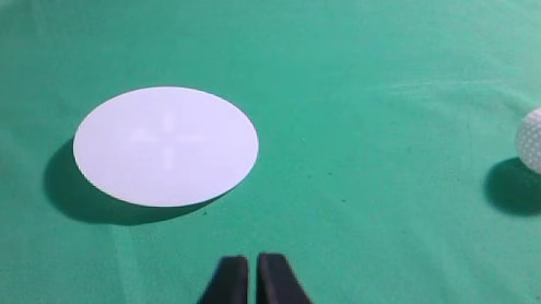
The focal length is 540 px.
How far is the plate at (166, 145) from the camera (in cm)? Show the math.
True span ≈ 11.8 cm
Edge pixels: (73, 146), (258, 146)
Apparent span = 258 - 73 = 185 px
Distance = focal length × true span / apparent span = 540 × 11.8 / 185 = 34.4 cm
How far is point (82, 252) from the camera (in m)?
0.292
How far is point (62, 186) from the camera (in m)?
0.334
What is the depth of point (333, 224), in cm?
29.7
